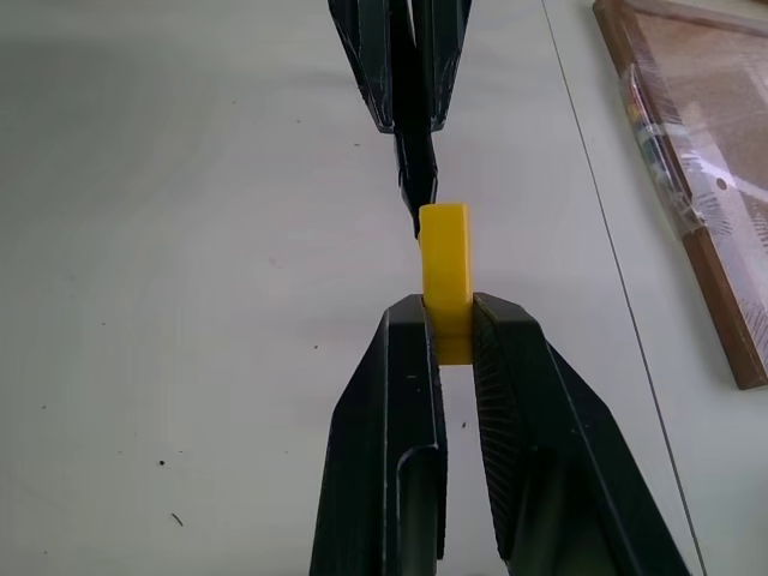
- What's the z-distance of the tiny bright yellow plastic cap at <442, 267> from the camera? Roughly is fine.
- 96 mm
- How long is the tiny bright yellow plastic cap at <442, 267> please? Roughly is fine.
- 32 mm
